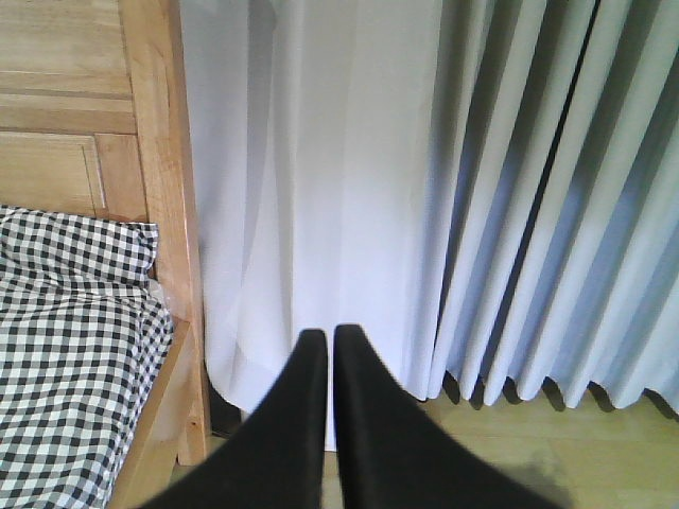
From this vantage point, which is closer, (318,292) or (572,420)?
(318,292)

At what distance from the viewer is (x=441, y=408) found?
4.396 ft

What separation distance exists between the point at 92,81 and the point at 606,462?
1322mm

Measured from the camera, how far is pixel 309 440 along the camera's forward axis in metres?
0.074

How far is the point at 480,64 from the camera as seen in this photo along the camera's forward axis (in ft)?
3.076

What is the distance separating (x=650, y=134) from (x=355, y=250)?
0.629 meters

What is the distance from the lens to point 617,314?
1.182m

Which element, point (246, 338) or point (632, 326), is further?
point (632, 326)

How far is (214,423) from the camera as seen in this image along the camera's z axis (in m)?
1.199

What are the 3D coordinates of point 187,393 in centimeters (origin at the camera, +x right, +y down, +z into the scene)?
(-25.7, 29.5, 96.7)

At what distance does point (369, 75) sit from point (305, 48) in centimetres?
12.1

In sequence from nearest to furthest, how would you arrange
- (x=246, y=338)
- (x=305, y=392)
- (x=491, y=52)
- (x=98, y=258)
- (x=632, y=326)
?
(x=305, y=392), (x=98, y=258), (x=491, y=52), (x=246, y=338), (x=632, y=326)

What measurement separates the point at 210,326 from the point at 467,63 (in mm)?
668

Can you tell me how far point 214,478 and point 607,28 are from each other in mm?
1010

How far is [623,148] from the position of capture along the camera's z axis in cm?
100.5

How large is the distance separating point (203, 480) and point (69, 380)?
2.187 feet

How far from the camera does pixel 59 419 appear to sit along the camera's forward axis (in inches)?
23.63

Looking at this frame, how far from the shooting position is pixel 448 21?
867mm

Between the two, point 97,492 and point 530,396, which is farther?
point 530,396

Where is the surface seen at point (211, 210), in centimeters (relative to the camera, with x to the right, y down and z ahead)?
(-21.0, -4.0, 95.0)

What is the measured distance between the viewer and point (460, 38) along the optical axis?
90.0cm

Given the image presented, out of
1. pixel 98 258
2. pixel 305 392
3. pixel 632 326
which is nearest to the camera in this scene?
pixel 305 392

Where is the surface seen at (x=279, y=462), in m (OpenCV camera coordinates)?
(-0.006, 0.030, 0.068)
